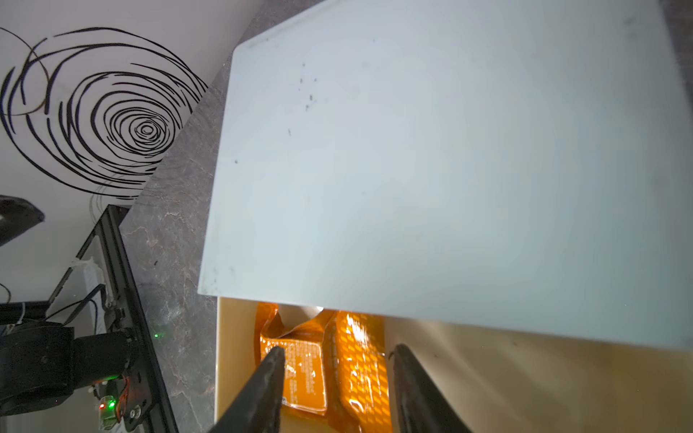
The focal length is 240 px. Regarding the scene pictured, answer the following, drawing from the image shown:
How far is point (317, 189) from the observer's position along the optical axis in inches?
3.67

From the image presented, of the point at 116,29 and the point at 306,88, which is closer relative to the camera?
the point at 306,88

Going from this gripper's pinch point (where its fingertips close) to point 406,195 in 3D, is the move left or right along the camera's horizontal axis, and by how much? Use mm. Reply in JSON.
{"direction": "right", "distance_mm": 21}

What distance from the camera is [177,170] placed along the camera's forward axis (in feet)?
1.470

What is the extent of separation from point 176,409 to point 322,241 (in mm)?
399

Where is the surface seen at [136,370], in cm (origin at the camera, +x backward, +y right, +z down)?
(-36.3, -30.3, 21.7)

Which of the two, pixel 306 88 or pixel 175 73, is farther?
pixel 175 73

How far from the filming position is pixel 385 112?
0.086 m

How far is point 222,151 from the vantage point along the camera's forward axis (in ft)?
0.414

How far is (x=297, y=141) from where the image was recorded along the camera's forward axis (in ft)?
0.337

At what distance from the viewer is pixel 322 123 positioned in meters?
0.098

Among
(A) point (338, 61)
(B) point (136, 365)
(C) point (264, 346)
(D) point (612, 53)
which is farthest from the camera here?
(B) point (136, 365)

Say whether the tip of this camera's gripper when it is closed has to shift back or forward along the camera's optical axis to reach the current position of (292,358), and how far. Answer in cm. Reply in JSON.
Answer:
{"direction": "forward", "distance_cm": 3.3}

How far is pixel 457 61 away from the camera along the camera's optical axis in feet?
0.255

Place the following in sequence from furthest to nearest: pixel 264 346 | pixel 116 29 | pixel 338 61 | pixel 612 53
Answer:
1. pixel 116 29
2. pixel 264 346
3. pixel 338 61
4. pixel 612 53

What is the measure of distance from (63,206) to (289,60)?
0.651m

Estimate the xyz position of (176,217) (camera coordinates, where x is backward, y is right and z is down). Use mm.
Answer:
(-420, -281, 3)

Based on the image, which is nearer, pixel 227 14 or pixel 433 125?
pixel 433 125

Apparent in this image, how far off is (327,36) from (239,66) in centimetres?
5.7

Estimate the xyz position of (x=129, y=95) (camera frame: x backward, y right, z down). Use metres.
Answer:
(-0.450, -0.390, -0.209)

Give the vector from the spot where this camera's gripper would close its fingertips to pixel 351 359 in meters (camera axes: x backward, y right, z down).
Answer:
(-0.023, 0.006, 0.015)

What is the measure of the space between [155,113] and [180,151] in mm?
113

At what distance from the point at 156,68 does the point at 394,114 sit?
0.560m

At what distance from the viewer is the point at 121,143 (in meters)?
0.485

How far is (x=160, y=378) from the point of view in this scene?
0.352m

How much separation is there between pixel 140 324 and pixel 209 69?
0.466 meters

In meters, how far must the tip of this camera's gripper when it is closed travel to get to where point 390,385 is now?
0.035
